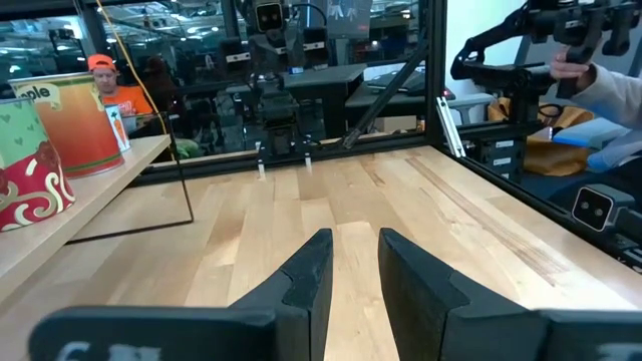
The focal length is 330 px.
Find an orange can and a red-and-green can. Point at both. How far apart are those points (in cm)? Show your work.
Orange can: pixel (88, 125), depth ≈ 32.3 cm
Red-and-green can: pixel (30, 181), depth ≈ 22.8 cm
Difference in the image plane ≈ 6.3 cm
Depth difference = 32.3 - 22.8 = 9.5 cm
Straight-line distance = √(difference in the image plane² + depth difference²) = √(6.3² + 9.5²) = 11.4 cm
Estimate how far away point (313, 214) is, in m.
0.52
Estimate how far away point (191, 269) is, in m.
0.41
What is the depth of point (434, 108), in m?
0.74
